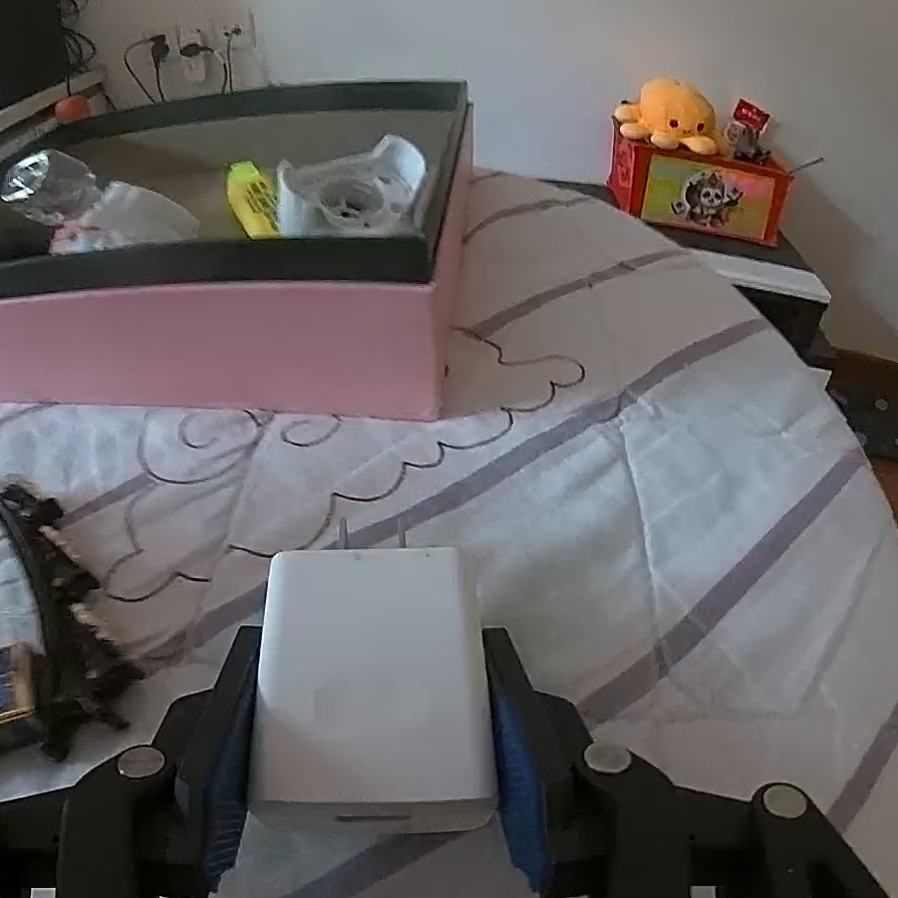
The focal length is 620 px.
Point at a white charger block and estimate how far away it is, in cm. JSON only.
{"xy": [371, 729], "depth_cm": 9.0}
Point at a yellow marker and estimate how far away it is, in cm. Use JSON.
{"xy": [249, 190], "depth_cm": 28.1}
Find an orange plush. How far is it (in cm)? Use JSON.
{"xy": [672, 113], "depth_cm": 81.1}
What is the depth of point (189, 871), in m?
0.062
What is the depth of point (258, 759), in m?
0.087
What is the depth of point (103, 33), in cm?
98.5
